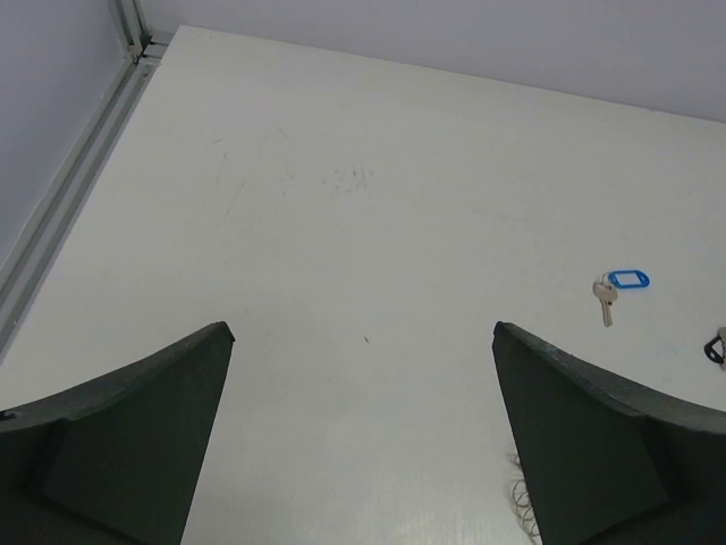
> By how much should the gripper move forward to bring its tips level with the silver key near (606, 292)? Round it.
21 centimeters
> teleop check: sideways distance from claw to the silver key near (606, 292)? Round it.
26 centimeters right
